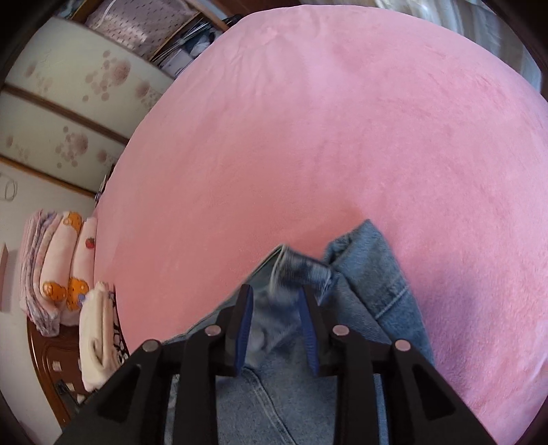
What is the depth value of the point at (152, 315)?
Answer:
Its depth is about 31.6 centimetres.
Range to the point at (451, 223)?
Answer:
Somewhere near 11.5 centimetres.
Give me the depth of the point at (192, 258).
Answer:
Roughly 27.1 centimetres from the viewpoint.
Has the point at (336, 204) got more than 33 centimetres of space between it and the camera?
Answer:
No.
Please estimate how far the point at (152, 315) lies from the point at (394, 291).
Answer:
roughly 37.9 centimetres
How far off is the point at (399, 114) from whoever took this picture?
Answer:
It's about 15.3 centimetres away.
